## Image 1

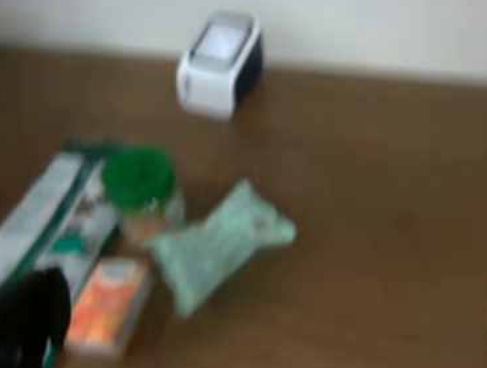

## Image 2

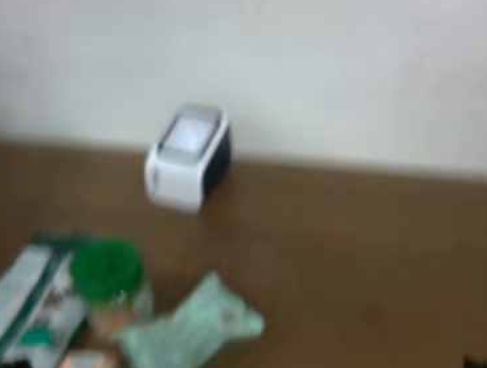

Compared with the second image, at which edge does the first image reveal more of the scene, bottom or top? Bottom.
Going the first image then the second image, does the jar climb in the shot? No.
